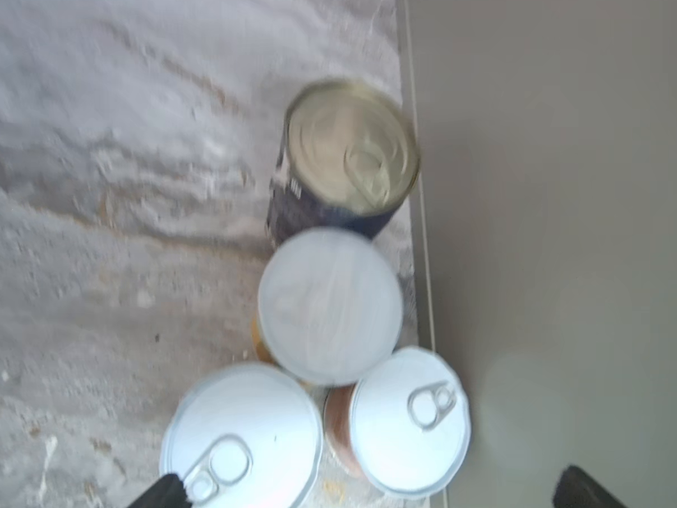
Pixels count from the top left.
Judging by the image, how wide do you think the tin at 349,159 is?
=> about 7.1 centimetres
